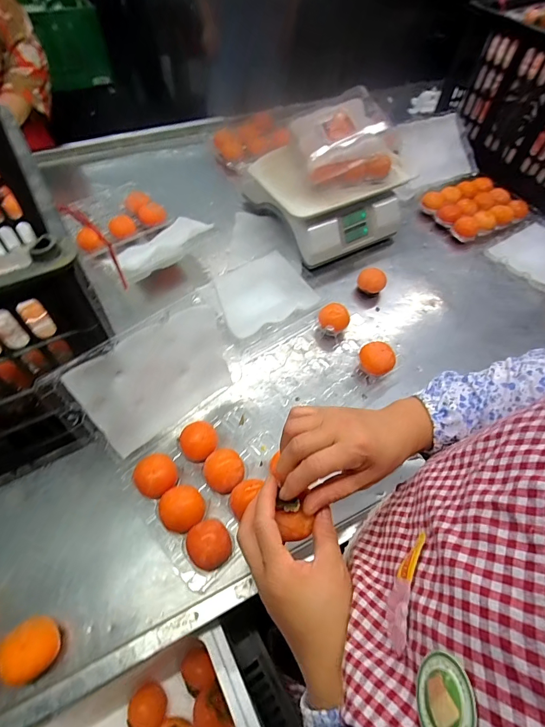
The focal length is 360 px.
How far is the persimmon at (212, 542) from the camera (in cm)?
43.8
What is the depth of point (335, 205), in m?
0.715
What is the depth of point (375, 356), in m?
0.574
